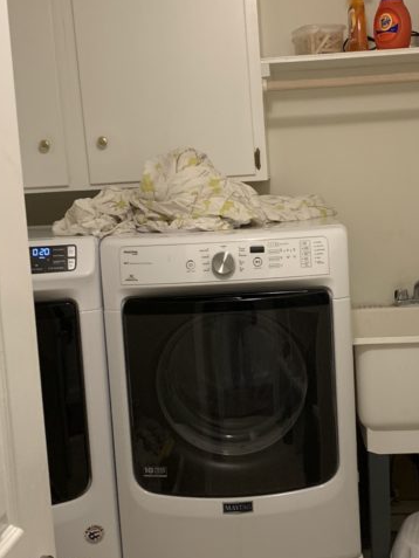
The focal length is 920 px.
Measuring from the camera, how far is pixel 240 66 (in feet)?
9.40

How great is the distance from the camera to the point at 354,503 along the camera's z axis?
97.9 inches

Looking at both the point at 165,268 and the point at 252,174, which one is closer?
the point at 165,268

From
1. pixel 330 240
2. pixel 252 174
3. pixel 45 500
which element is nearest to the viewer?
pixel 45 500

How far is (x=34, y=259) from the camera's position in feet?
8.06

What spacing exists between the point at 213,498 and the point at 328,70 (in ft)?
4.92

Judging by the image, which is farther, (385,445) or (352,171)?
(352,171)

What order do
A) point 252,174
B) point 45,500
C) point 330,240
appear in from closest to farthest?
point 45,500 → point 330,240 → point 252,174

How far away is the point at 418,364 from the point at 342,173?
92 centimetres

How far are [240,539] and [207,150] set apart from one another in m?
1.19

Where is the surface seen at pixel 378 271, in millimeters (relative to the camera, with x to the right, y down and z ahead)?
(594, -24, 3201)

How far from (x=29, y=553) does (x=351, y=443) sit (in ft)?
5.04

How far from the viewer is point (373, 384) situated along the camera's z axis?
8.23ft

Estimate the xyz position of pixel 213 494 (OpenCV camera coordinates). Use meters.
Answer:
(0.01, 0.58, 2.48)

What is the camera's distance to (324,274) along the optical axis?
2394mm

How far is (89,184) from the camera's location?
2945mm

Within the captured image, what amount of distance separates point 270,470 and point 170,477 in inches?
10.8

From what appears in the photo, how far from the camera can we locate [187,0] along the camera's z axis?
2839 millimetres

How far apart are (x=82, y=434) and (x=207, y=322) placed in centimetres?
46

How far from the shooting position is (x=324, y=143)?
10.4 ft

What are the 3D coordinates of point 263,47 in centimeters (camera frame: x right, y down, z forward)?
(19, -79, 316)

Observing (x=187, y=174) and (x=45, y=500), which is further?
(x=187, y=174)

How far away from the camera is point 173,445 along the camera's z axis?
8.19 ft
